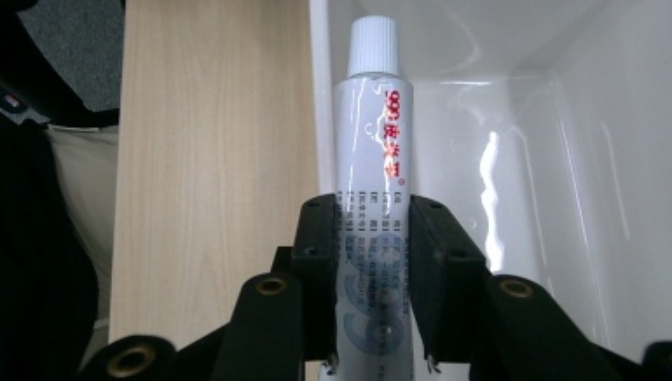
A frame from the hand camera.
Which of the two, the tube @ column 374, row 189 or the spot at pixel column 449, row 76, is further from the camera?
I think the spot at pixel column 449, row 76.
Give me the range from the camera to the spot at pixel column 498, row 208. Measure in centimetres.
26.3 centimetres from the camera.
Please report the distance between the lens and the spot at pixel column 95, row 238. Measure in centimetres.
Roughly 36.3 centimetres from the viewpoint.
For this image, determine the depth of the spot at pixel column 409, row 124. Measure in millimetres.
Somewhere near 109 millimetres.
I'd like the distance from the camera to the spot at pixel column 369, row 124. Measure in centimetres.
Approximately 10.3 centimetres.
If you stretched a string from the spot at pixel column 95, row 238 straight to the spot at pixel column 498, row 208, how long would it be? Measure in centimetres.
Straight line: 36.1 centimetres.
